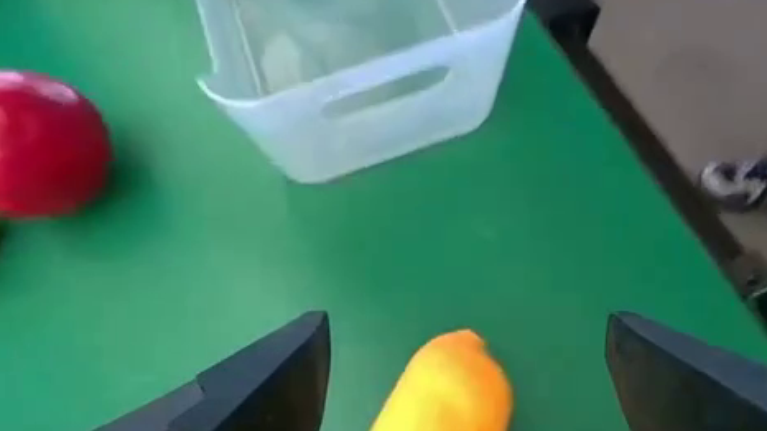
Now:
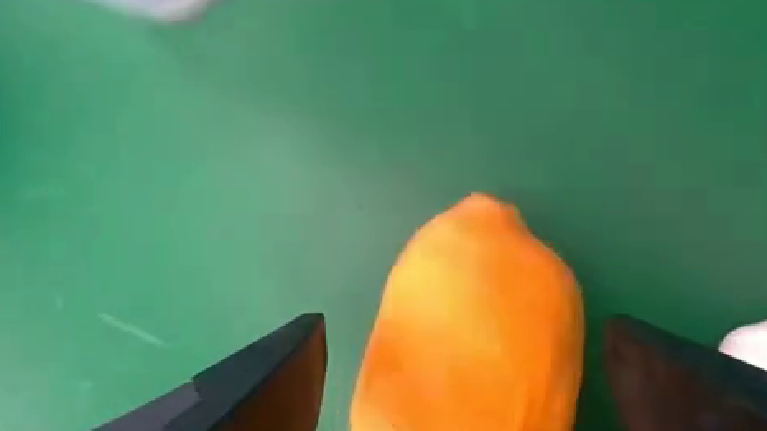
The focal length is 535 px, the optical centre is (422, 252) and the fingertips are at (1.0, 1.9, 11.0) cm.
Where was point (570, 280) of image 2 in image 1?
[507, 383]
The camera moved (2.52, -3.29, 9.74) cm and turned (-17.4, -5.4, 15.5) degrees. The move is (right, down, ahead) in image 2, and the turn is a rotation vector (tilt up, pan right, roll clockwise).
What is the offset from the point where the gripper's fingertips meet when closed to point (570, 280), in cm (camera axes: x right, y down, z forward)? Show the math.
Match in image 1: (507, 383)
Lens distortion: small
Without the rotation = (507, 383) rotated by (17.4, 5.4, -15.5) degrees = (567, 187)
Disparity in y = 187 − 280 = -93 px
Pixels from centre = 187 − 252 = -65 px
Depth = (focal length × move down − pixels from centre × move ahead) / disparity = (535 × (-3.29) − (-65) × 9.74) / (-93) = (-1760.15 − (-633.1)) / (-93) = -1127.05 / (-93) = 12.1 cm
Right of the camera = (x − centre x) × depth / focal length = (570 − 422) × 12.1 / 535 = 3.3 cm
Down from the camera = (y − centre y) × depth / focal length = (280 − 252) × 12.1 / 535 = 0.6 cm
Offset = (right, down, depth) − fingertips = (3.3, 0.6, 12.1) − (1.0, 1.9, 11.0) = (2.3, -1.3, 1.1) cm
Between the fingers? no
